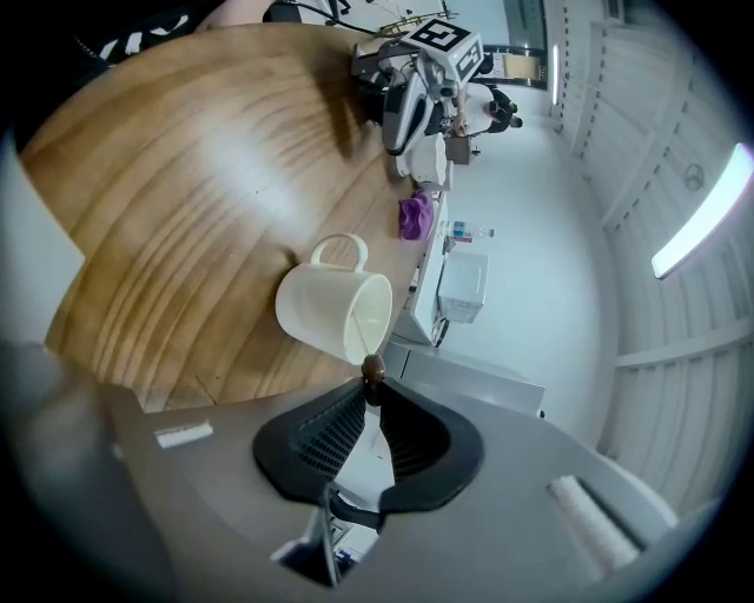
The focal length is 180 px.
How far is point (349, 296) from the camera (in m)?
0.12
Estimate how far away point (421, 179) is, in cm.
31.9
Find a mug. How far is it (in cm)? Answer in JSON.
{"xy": [333, 309], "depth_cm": 12.5}
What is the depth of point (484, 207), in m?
1.79
